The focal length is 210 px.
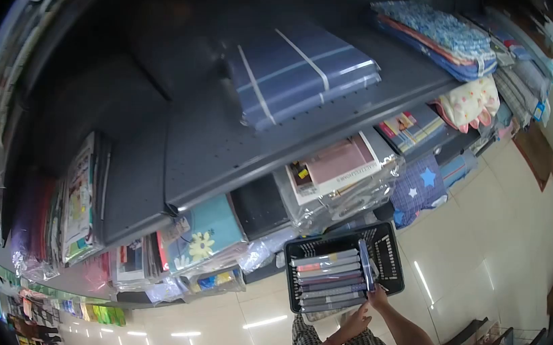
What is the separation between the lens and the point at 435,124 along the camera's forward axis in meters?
0.549

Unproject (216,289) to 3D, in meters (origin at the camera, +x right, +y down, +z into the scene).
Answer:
(-0.399, 0.782, 1.169)

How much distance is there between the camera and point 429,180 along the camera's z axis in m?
0.691

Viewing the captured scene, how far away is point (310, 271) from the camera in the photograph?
2.307 feet

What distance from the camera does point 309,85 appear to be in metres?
0.299

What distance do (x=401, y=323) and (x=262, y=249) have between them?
25.06 inches

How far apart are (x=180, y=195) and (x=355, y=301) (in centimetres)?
69.2

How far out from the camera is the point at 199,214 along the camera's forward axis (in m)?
0.589

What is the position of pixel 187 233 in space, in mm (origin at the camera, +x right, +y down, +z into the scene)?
(-271, 184, 566)

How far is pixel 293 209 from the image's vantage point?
48.7 centimetres

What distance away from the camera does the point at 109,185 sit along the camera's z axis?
438 millimetres

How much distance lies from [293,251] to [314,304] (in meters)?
0.298

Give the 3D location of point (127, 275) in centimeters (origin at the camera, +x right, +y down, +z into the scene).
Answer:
(-58.3, 40.7, 57.3)

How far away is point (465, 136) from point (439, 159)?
29.2 cm

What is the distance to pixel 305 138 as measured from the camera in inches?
12.79

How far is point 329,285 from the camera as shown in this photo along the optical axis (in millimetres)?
666

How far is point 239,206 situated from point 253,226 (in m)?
0.098

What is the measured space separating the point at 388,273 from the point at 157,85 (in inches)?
43.90
